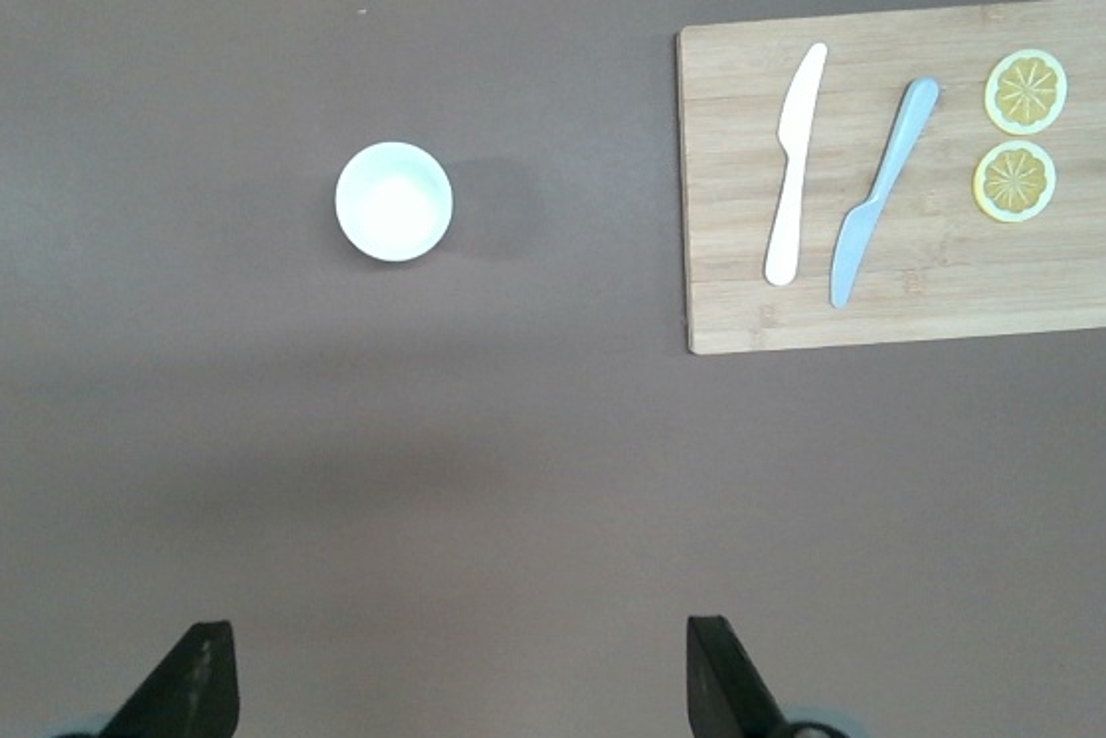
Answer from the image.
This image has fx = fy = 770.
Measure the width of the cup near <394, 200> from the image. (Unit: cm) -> approximately 8.0 cm
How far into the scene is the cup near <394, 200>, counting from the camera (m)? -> approximately 0.552 m
